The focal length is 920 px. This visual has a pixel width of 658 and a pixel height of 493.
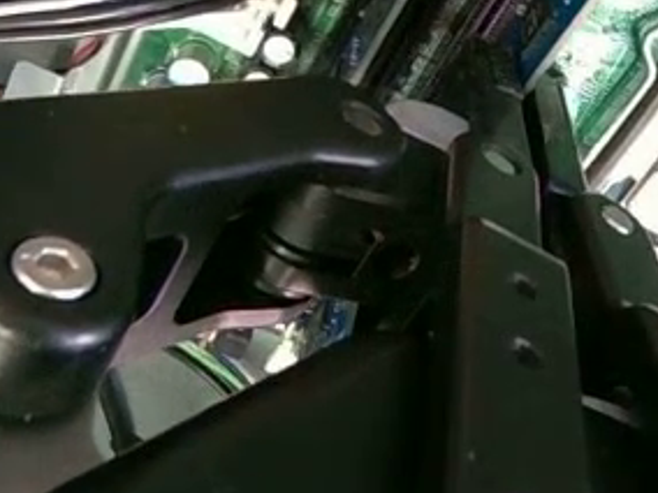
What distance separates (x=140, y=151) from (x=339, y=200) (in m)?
0.03

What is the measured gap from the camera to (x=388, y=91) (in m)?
0.18

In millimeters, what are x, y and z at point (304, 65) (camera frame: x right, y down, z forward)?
(-5, -35, 178)

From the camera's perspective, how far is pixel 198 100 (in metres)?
0.11

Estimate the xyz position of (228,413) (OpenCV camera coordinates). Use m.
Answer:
(-0.008, 0.013, 0.077)

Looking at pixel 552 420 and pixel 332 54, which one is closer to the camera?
pixel 552 420

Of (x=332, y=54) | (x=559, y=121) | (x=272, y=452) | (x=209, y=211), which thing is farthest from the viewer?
(x=332, y=54)

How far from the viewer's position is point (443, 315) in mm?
89

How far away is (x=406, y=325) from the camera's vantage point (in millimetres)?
99

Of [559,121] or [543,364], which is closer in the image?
[543,364]

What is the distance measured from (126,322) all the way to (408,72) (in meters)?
0.11

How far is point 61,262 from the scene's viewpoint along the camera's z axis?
7.9 centimetres

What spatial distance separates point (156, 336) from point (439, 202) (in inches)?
1.58

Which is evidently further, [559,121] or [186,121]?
[559,121]

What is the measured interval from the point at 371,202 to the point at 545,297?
0.087 ft

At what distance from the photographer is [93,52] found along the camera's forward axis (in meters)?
0.20

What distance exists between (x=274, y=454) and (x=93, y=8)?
8.1 centimetres

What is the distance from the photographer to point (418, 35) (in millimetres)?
173

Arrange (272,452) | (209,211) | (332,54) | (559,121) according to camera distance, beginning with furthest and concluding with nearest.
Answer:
1. (332,54)
2. (559,121)
3. (209,211)
4. (272,452)

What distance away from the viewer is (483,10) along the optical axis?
0.17 m

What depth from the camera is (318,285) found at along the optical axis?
11.6cm

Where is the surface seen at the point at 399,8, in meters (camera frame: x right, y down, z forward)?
(0.012, -0.041, 0.155)

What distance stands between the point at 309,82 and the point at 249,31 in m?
0.04
